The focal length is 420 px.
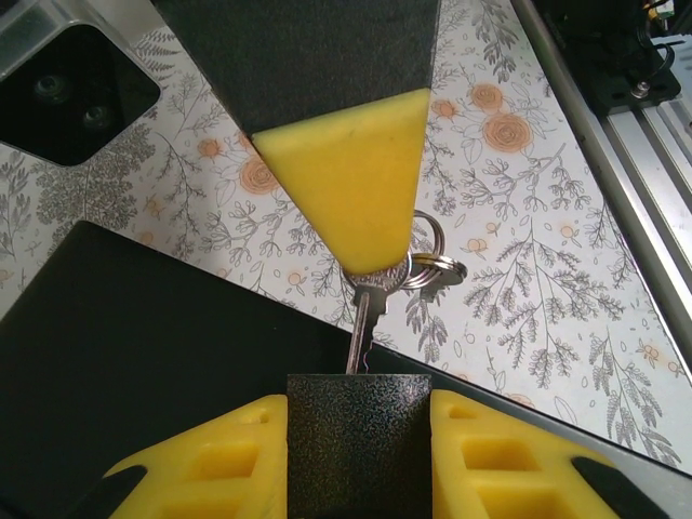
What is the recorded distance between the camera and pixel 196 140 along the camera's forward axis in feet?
1.188

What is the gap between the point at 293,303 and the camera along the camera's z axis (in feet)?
0.982

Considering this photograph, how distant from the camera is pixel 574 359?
10.74 inches

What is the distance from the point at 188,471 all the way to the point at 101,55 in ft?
0.357

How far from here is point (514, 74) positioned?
0.369 meters

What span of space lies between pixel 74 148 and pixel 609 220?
331mm

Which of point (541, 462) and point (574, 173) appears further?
point (574, 173)

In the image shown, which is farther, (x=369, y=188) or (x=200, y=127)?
(x=200, y=127)

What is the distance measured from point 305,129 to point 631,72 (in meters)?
0.387

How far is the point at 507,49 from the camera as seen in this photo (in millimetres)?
381

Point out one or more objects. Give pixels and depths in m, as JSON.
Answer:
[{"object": "key", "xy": [366, 317], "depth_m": 0.100}]

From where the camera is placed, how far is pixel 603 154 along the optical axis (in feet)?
1.097

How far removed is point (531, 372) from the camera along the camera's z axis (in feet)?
0.890

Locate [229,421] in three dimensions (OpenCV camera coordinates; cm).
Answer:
(-2.2, 3.0, 7.7)

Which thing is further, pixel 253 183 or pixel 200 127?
pixel 200 127

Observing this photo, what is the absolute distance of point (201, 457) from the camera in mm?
69

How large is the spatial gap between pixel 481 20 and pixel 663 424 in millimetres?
365

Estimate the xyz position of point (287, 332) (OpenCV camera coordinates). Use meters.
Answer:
(-0.017, 0.020, 0.114)
